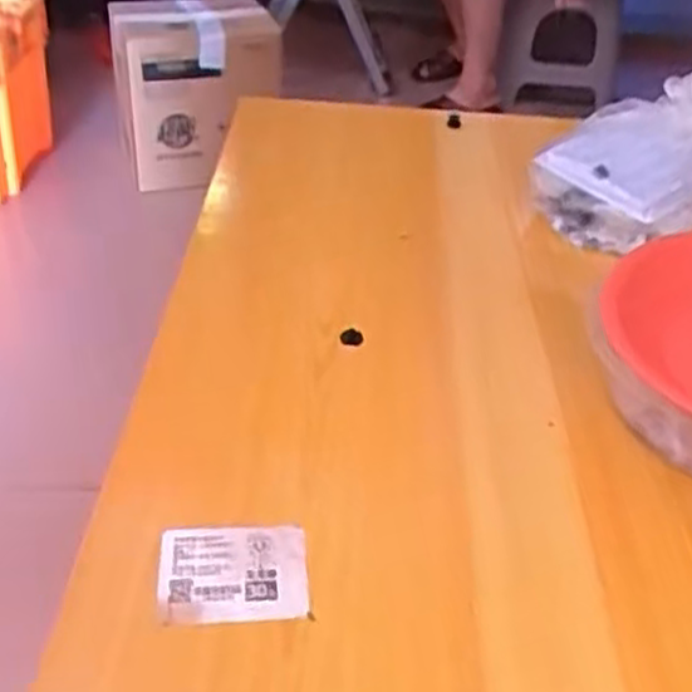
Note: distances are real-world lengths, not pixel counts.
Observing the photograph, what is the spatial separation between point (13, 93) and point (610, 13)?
4.493 feet

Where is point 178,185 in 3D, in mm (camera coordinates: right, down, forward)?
(-332, -320, 1875)

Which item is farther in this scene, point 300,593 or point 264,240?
point 264,240

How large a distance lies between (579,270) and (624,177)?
0.07 meters

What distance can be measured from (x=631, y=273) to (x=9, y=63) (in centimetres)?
159.5

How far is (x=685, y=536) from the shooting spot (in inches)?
16.97

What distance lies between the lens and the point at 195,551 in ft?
1.31

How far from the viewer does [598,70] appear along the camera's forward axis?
240.7 cm

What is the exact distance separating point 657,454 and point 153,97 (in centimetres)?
150.6

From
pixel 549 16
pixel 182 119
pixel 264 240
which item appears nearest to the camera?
pixel 264 240

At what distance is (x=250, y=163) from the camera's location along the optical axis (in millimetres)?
936

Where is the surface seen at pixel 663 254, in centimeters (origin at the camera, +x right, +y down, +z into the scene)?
(17.6, -5.1, 51.5)

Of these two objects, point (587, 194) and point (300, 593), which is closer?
point (300, 593)

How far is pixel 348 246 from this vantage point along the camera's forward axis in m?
1.00

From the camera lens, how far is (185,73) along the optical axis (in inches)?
68.51

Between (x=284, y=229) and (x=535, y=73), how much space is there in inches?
64.69

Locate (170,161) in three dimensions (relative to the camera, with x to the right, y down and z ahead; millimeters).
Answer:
(-337, -354, 1808)

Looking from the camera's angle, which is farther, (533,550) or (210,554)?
(533,550)

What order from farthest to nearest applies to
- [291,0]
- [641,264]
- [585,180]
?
1. [291,0]
2. [585,180]
3. [641,264]

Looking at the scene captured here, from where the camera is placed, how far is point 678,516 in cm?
43.9

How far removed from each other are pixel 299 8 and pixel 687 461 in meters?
2.57

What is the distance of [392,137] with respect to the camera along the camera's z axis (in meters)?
0.85

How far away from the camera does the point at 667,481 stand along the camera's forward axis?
45.3cm
